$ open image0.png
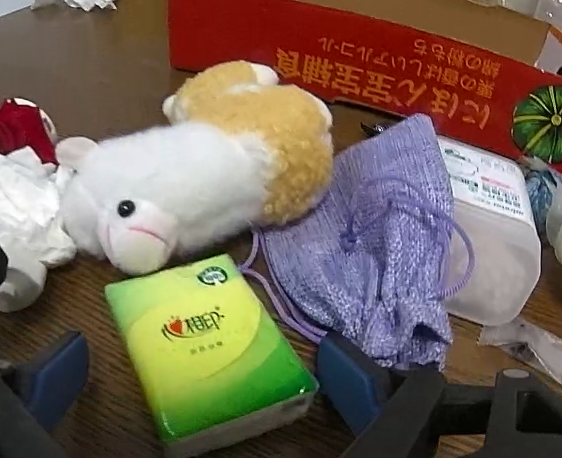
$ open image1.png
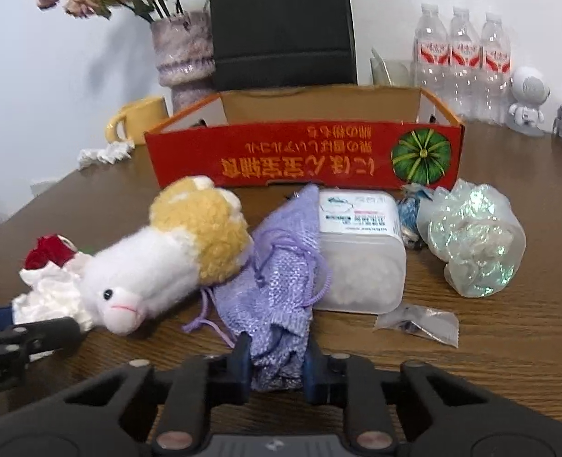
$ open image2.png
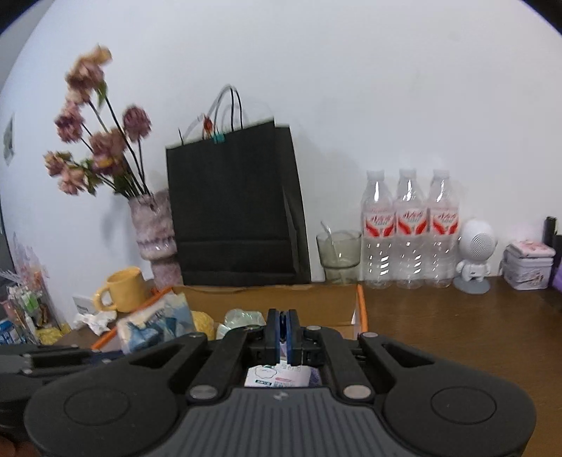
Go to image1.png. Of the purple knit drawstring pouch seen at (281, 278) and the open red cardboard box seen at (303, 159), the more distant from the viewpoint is the open red cardboard box.
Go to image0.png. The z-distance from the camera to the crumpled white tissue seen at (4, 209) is 17 cm.
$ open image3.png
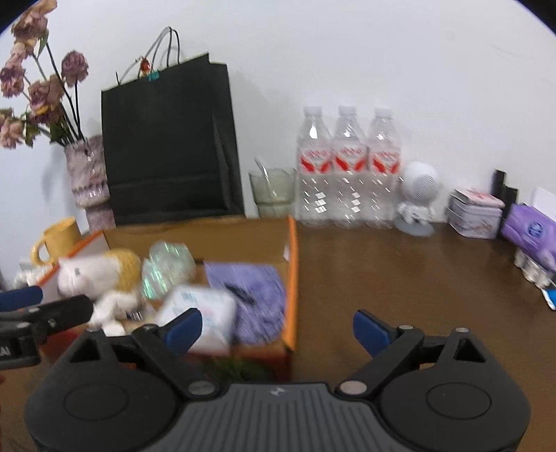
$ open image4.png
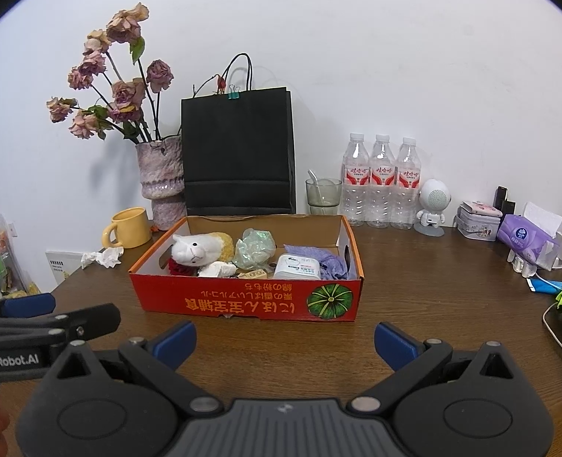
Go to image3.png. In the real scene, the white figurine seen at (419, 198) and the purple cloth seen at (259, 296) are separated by 34 cm, point to point.
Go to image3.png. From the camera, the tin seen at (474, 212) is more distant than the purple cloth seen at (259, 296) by 12 cm.
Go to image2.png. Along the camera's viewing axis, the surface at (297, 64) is 43 cm out.
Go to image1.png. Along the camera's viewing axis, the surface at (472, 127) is 52 cm out.
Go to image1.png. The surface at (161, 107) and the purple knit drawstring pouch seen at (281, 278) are 57 cm apart.
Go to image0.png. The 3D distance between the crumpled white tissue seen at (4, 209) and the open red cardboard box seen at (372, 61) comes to 24 cm.
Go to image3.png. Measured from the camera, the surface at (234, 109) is 44 cm away.
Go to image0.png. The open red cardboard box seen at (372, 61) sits 32 cm from the camera.
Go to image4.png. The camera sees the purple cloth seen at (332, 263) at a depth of 45 cm.
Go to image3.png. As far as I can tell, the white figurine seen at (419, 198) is 42 cm from the camera.
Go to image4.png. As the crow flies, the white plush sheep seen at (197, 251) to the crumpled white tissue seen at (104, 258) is 31 cm.
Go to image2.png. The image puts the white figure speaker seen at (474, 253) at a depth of 38 cm.
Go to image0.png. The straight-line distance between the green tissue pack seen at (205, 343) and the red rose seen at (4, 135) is 14 cm.
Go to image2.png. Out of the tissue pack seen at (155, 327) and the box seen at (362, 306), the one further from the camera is the box.
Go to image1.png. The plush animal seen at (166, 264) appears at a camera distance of 18 cm.
